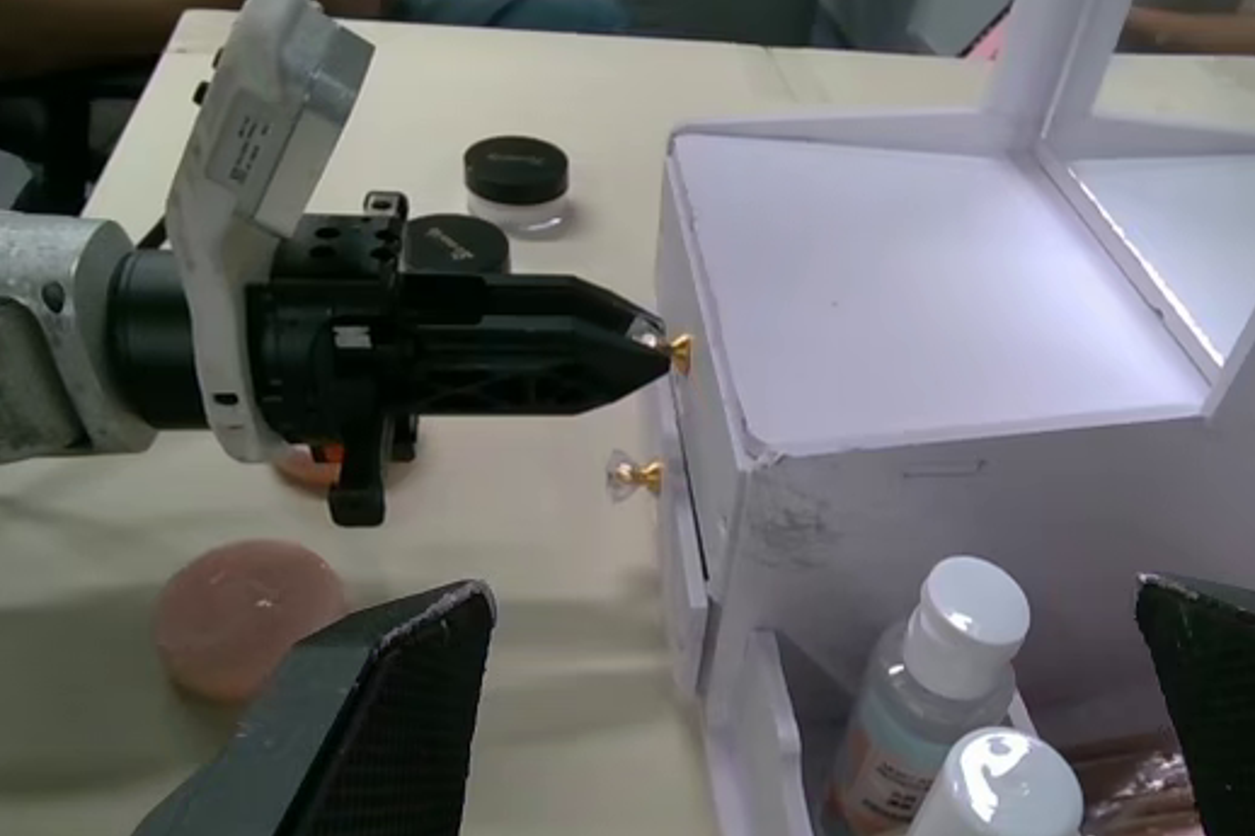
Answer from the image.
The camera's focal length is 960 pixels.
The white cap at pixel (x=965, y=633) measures 2.1cm across.
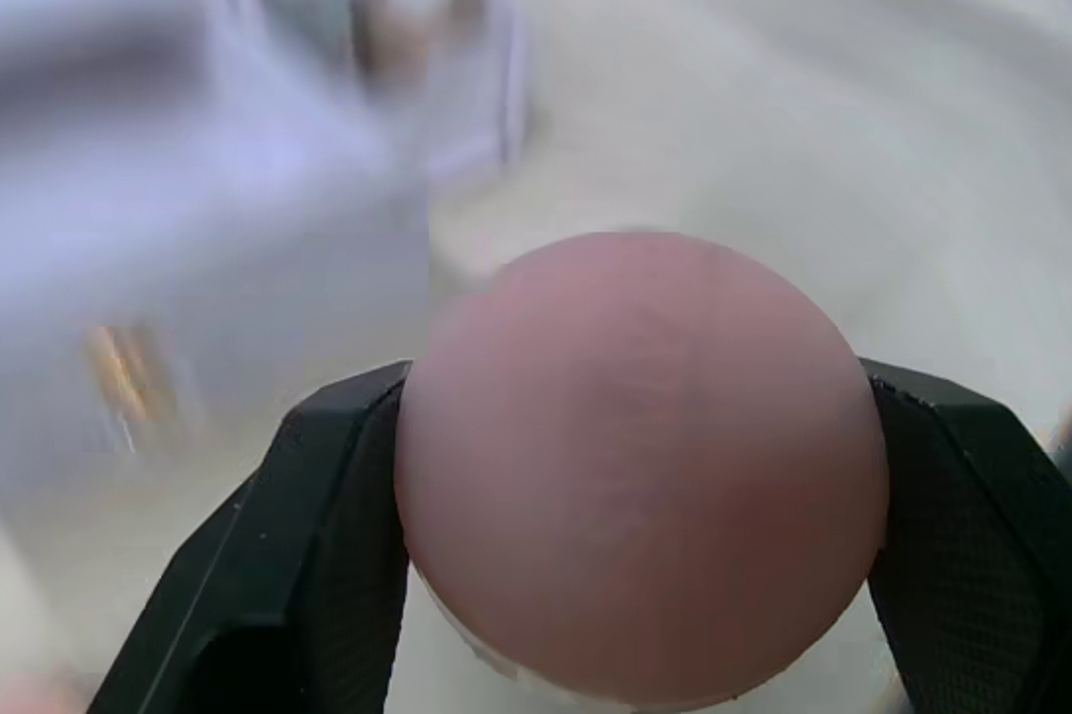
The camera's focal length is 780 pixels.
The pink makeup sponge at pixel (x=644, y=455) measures 5.3cm across.
